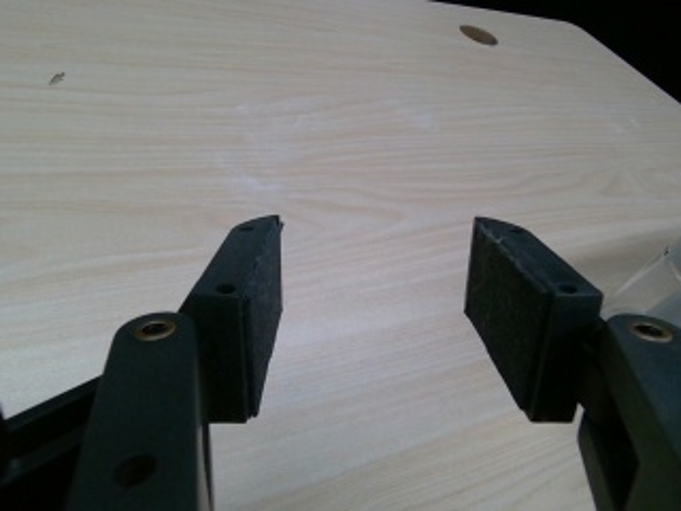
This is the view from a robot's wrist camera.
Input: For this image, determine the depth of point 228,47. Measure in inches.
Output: 14.8
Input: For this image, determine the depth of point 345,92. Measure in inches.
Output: 14.8
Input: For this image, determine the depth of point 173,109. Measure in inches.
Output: 12.0
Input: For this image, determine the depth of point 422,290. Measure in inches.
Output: 10.2
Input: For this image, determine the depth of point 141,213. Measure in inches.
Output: 9.5
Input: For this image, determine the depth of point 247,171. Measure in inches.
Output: 11.2
